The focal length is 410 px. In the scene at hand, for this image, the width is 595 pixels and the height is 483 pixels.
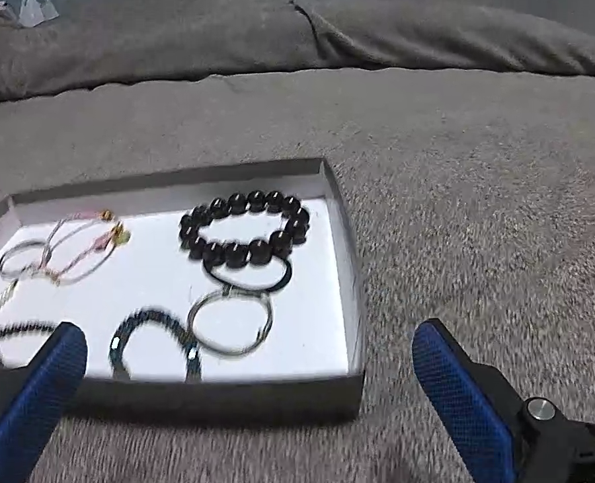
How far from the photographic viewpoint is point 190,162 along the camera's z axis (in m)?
0.397

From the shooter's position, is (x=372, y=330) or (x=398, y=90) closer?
(x=372, y=330)

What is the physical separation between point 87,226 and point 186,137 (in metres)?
0.192

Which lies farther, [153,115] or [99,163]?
[153,115]

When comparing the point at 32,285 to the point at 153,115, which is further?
the point at 153,115

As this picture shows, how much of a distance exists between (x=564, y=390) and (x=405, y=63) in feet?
2.047

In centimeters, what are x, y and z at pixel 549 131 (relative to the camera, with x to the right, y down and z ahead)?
(30.6, -12.2, 40.6)

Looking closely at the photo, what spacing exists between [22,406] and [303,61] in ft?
2.300

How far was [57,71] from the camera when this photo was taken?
0.725 meters

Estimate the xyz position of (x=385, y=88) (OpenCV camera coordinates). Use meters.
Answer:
(0.132, -0.218, 0.550)

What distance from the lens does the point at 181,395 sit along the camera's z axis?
0.151 meters

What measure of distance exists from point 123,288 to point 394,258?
17.2cm

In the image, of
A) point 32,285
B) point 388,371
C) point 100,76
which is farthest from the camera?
point 100,76

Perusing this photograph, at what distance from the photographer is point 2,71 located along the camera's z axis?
0.741 metres

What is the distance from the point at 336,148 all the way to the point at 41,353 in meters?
0.352

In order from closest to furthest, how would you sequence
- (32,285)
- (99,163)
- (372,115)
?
(32,285), (99,163), (372,115)

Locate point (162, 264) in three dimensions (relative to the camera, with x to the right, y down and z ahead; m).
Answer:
(-0.089, 0.016, 0.261)

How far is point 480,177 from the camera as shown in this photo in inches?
12.85

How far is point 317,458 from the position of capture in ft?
0.478

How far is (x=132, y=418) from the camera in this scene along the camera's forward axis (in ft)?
0.533

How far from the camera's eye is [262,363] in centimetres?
19.3

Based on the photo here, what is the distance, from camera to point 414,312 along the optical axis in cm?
20.7

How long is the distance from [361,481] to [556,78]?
2.414ft
